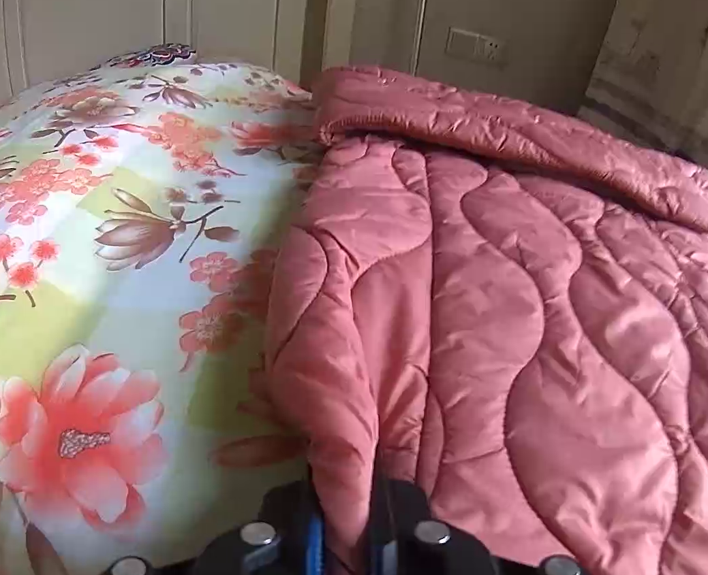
(1) what is distance between the surface at column 196, row 524 and the surface at column 284, row 273
No need to be exact. Reply in plain English.
Solution: The distance of the surface at column 196, row 524 from the surface at column 284, row 273 is about 9 cm.
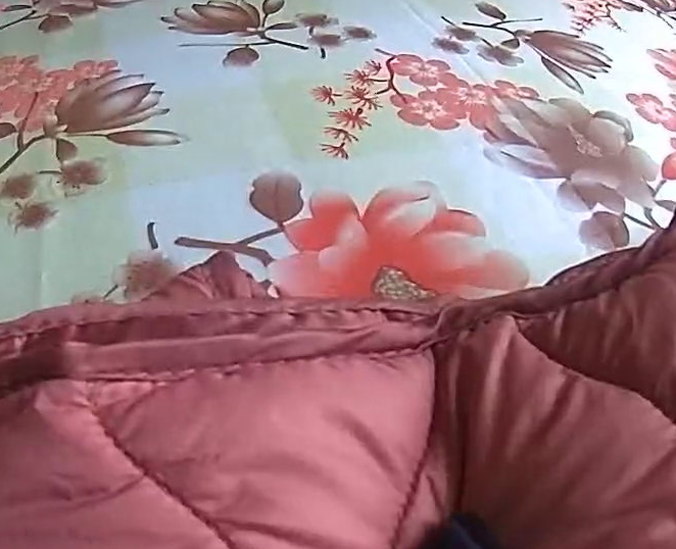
(2) what is distance between the surface at column 416, row 347 and the surface at column 342, row 151
No need to be exact. Reply in plain English.
Solution: The distance of the surface at column 416, row 347 from the surface at column 342, row 151 is about 11 cm.
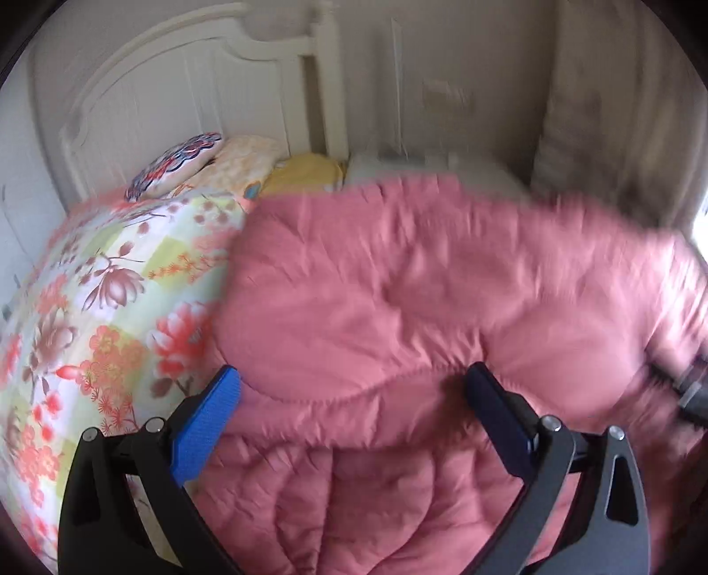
(3) what is distance between the surface at column 221, row 372 and the surface at column 535, row 367
No need to be exact. Reply in plain English.
Solution: The distance of the surface at column 221, row 372 from the surface at column 535, row 367 is about 14 cm.
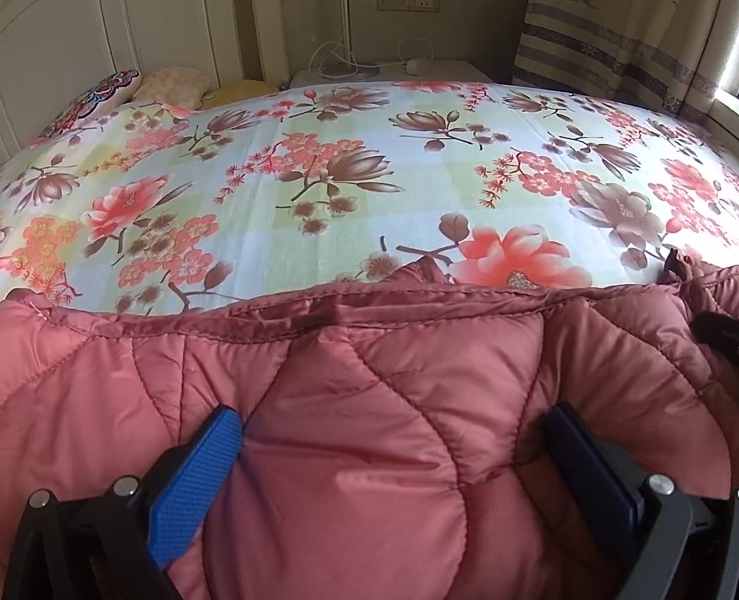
(4) what is distance between the surface at column 431, row 581 and the surface at column 224, row 444
No need to be exact. Reply in plain English.
Solution: The distance of the surface at column 431, row 581 from the surface at column 224, row 444 is about 7 cm.
